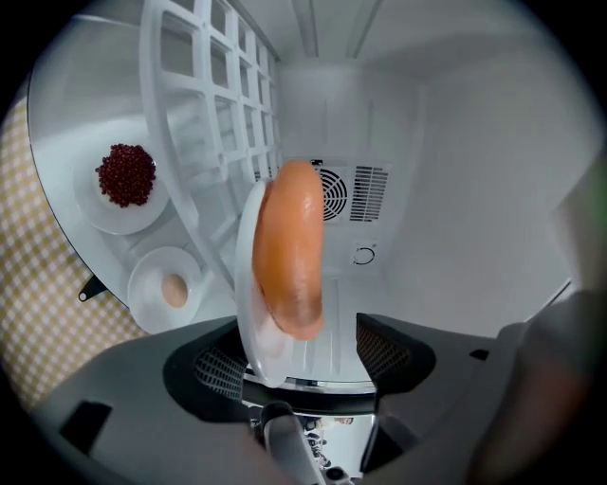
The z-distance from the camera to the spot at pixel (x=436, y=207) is 0.127 m.
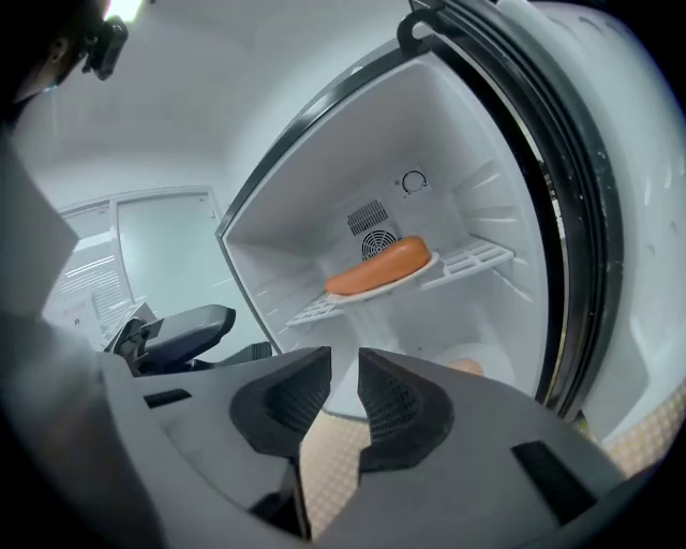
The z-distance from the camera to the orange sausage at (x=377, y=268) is 0.195 m.
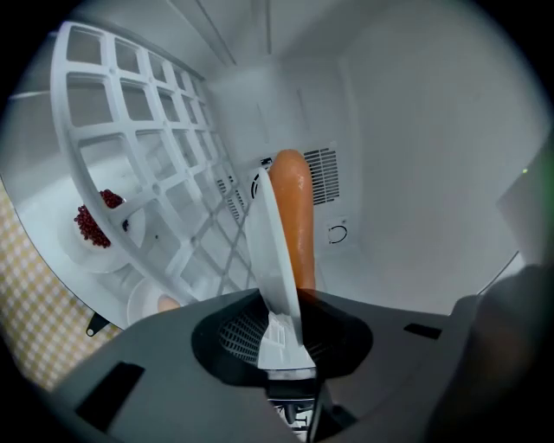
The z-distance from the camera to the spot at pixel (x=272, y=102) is 0.131 m.
